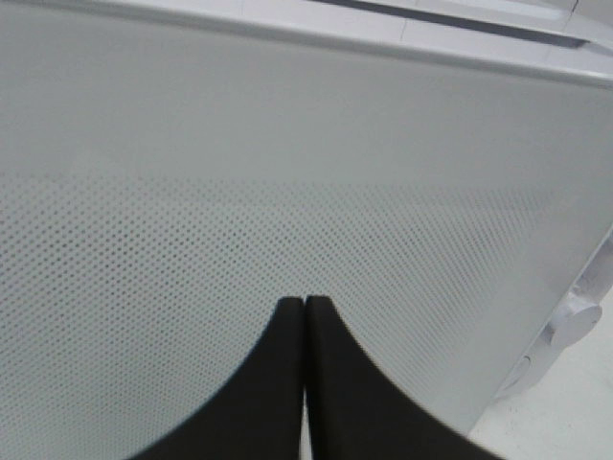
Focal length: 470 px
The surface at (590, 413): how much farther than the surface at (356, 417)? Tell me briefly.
Approximately 29.4 centimetres.
